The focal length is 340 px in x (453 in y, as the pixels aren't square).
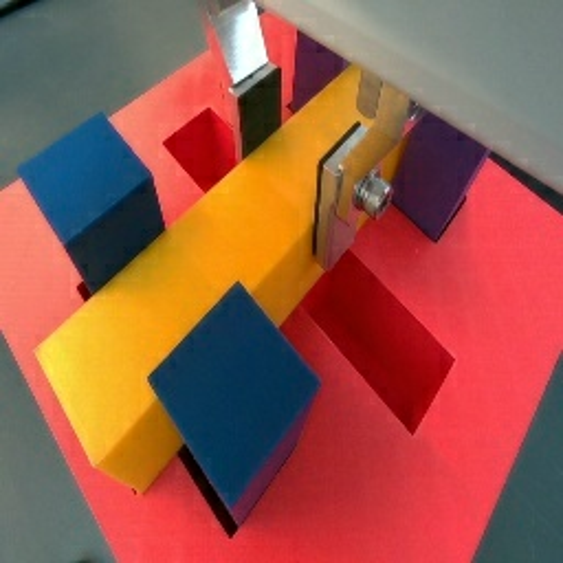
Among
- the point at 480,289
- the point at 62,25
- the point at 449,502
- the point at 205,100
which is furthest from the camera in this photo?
the point at 62,25

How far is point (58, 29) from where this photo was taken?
31.1cm

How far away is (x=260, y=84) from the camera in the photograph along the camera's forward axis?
0.129m

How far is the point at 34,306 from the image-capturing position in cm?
14.6

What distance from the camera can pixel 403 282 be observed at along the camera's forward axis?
0.161 m

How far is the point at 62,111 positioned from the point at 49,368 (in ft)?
0.760

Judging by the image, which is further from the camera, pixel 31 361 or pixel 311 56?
pixel 311 56

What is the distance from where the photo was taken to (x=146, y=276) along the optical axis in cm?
11.6

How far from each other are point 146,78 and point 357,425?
0.898 ft

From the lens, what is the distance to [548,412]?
0.647 feet

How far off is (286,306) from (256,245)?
2.8 centimetres

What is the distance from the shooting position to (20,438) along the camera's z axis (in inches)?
6.96

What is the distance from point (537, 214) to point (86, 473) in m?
0.229

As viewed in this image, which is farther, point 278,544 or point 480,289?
point 480,289

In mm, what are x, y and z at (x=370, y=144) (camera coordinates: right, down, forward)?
(29, -32, 105)

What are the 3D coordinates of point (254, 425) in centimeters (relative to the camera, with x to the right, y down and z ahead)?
(-0.5, 2.6, 8.1)

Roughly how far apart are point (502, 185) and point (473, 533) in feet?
0.449

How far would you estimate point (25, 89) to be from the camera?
0.279 m

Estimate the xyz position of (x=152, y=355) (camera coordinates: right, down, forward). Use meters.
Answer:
(-0.037, 0.017, 0.104)

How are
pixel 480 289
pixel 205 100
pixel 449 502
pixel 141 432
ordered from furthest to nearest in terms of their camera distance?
pixel 205 100 > pixel 480 289 > pixel 449 502 > pixel 141 432

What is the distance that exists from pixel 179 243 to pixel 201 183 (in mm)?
116

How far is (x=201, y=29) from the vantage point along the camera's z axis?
322 mm
